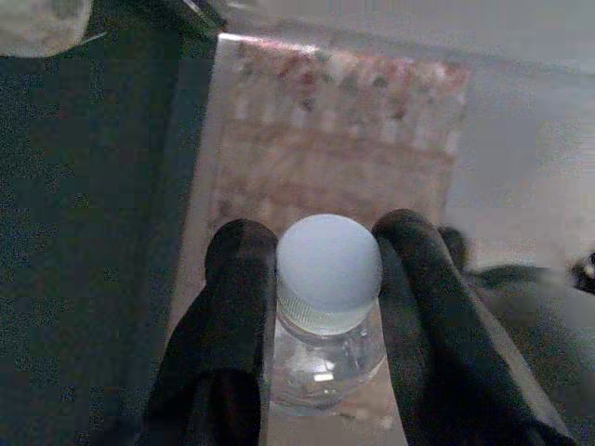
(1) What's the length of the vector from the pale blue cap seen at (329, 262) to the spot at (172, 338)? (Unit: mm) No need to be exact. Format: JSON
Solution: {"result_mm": 41}
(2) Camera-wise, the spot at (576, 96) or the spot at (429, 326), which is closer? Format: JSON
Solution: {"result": "spot at (429, 326)"}
